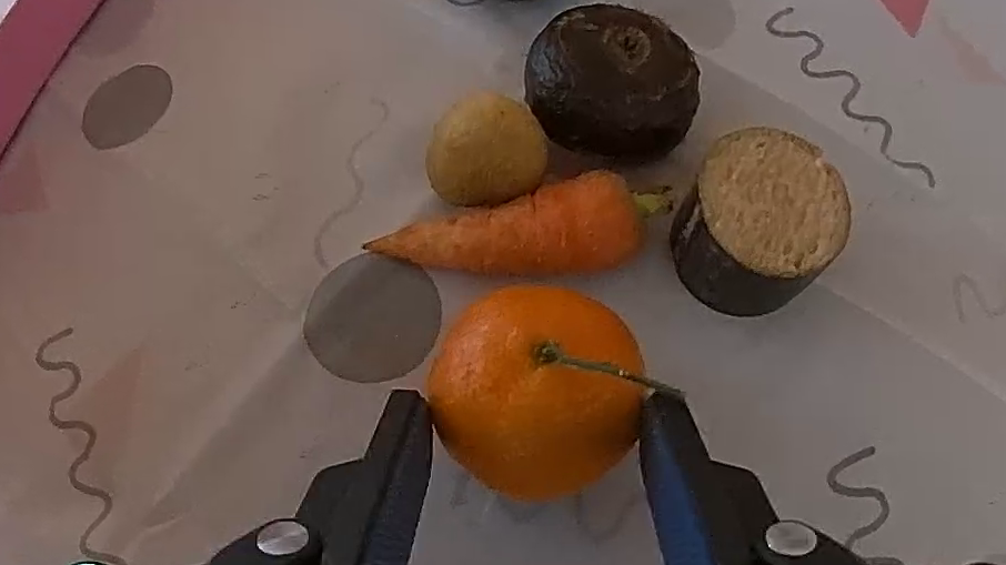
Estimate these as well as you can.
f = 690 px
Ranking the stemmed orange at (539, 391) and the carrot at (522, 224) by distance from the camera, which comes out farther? The carrot.
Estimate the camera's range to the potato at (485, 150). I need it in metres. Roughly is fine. 0.15 metres.
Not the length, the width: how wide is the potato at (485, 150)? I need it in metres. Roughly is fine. 0.03 metres.
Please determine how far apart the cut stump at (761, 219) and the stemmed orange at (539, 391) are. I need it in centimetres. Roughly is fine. 6 centimetres.
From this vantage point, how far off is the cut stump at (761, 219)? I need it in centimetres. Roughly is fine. 13 centimetres.
